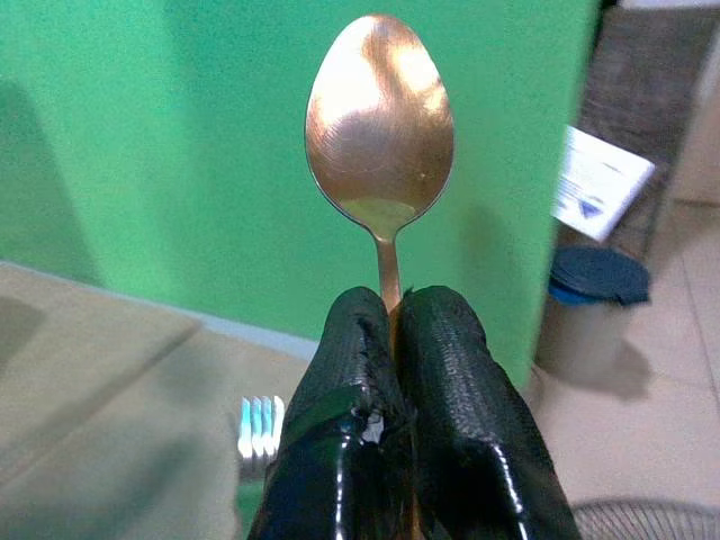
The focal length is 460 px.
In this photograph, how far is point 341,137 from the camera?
11.8cm

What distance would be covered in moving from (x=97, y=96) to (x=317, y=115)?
0.251m

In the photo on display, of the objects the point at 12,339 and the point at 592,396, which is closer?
the point at 12,339

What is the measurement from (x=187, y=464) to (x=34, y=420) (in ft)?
0.382

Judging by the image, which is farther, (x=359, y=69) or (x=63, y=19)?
(x=63, y=19)

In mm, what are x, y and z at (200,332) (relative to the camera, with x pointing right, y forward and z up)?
(-127, 359, -53)

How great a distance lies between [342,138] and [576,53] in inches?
4.60

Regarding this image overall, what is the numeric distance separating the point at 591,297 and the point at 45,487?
3.193 feet

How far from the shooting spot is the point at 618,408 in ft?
3.346

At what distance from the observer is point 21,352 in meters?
0.351

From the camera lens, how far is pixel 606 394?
1058 millimetres

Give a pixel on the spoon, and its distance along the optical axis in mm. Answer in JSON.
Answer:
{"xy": [381, 118], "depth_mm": 116}

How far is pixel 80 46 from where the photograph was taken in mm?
283

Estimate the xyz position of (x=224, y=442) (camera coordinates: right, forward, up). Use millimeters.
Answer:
(-80, 268, -104)

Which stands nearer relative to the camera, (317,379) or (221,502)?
(317,379)

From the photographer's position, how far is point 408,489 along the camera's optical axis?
2.63 inches

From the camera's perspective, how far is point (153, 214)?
0.327 metres

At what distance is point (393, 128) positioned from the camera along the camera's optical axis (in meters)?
0.116
